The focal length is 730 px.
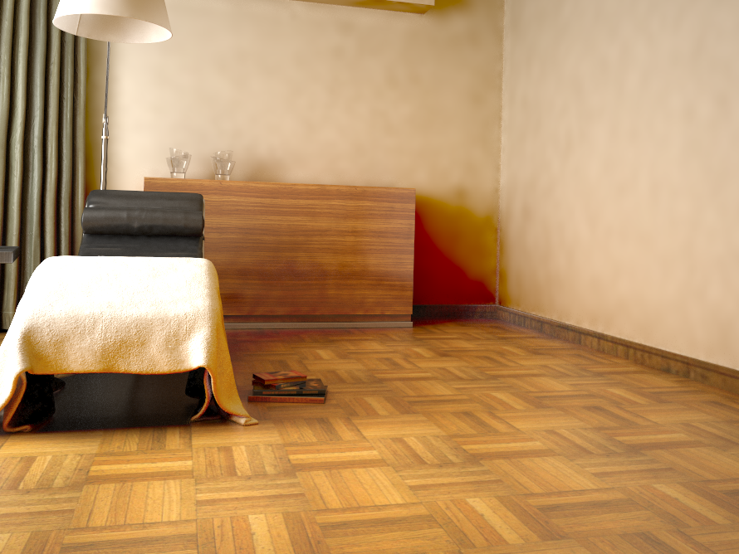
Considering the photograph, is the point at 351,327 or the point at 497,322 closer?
the point at 351,327

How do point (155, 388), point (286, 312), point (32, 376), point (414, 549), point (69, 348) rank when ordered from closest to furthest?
point (414, 549)
point (69, 348)
point (32, 376)
point (155, 388)
point (286, 312)

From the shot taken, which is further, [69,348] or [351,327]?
[351,327]

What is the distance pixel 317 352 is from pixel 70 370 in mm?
1638

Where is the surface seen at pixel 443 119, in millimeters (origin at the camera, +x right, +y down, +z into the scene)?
(533, -1126, 5168)

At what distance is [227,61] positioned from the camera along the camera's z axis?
4.77 meters

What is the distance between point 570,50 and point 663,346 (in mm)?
1890

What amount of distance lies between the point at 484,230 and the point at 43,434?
143 inches

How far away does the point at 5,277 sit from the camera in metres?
4.12

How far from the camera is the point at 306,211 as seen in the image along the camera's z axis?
4535mm

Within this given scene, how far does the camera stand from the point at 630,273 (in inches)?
149

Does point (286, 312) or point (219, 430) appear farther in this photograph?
point (286, 312)

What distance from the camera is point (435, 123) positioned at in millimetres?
5156

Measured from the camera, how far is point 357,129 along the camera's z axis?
5.02 m

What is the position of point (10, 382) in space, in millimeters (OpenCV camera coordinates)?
(-1052, 307, 2210)

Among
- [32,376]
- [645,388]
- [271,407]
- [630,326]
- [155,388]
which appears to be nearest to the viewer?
[32,376]

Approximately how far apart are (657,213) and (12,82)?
11.6 ft

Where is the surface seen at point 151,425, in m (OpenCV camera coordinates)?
(-0.69, 0.47, 2.41)

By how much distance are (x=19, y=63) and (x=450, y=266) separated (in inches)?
119

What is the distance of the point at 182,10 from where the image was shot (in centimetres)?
467

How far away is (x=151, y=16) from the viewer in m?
2.76

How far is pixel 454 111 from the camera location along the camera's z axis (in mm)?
5185

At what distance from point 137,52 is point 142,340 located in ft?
9.64
